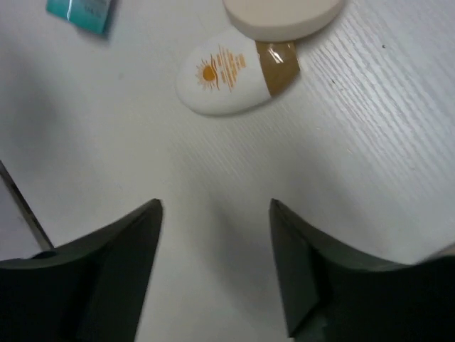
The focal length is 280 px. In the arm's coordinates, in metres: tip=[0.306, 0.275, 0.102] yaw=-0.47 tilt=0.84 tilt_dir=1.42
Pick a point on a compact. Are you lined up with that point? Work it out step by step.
Compact: pixel (284, 14)
Going straight down, the gripper lands at: (254, 185)
Error right in the image ≈ 0.027 m
Error up in the image ≈ 0.114 m
Image right, in the arm's axes = (cos(yaw), sin(yaw)) = (cos(-0.47), sin(-0.47)) = (0.892, -0.453)
Image up, in the arm's axes = (-sin(yaw), cos(yaw)) = (0.453, 0.892)
Move = error right × image right + error up × image up = 0.027 × (0.892, -0.453) + 0.114 × (0.453, 0.892) = (0.076, 0.089) m
Target = tip + move = (0.306, 0.275) + (0.076, 0.089) = (0.382, 0.364) m
Distance to move = √(0.076² + 0.089²) = 0.117 m
Lined up (within 0.02 m)? 0.117 ≥ 0.02, so no
